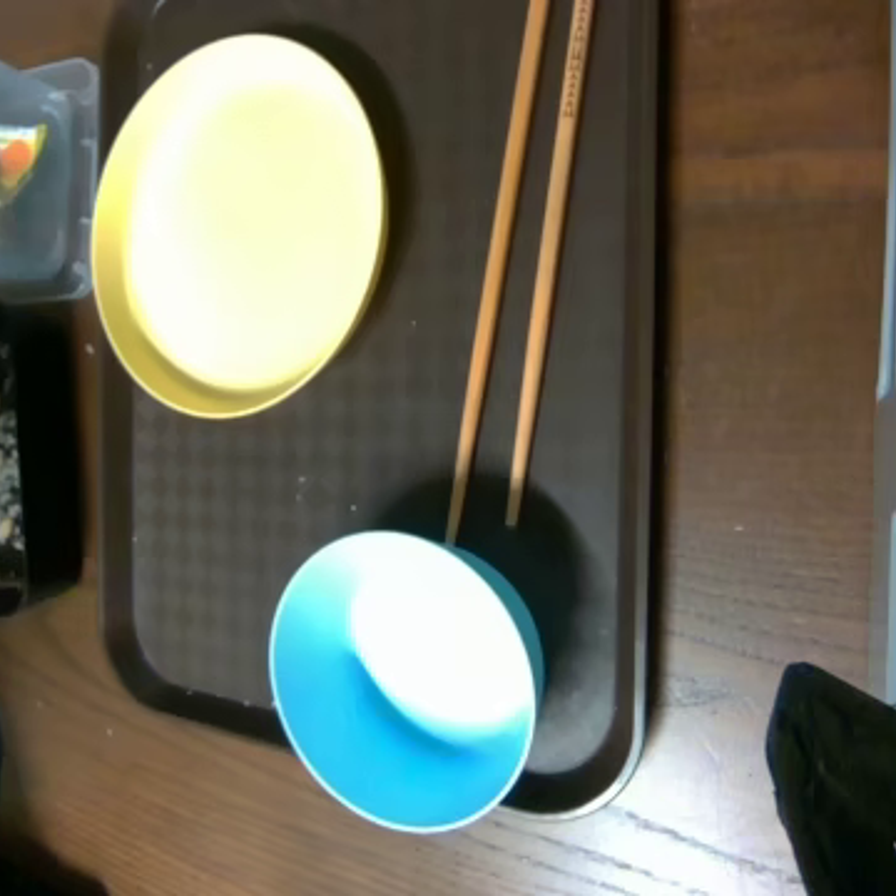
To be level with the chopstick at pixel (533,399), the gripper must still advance 23.7 cm.
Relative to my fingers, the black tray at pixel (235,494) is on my left.
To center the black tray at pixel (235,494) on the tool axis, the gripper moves 7.1 cm left and 12.5 cm down.
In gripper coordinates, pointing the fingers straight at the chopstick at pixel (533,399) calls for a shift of 6.6 cm right and 4.9 cm down.
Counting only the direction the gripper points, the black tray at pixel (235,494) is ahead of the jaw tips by 29.6 cm.
